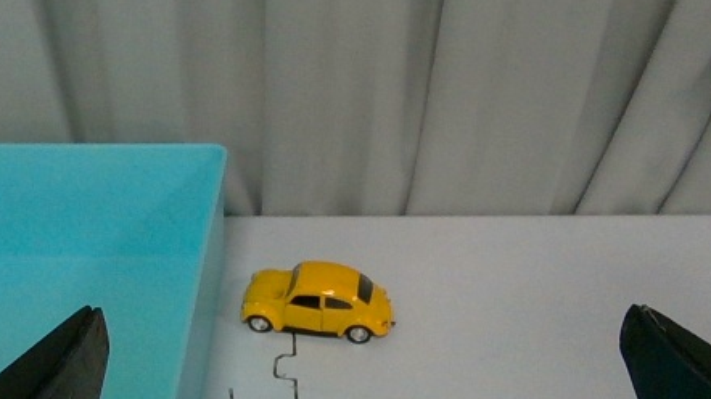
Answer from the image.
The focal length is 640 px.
L/R of the blue bin @ (205, 264) w.r.t. gripper	Left
fingertip-to-yellow beetle toy @ (319, 304) distance	33.7 cm
gripper approach offset of the blue bin @ (205, 264)	21.2 cm
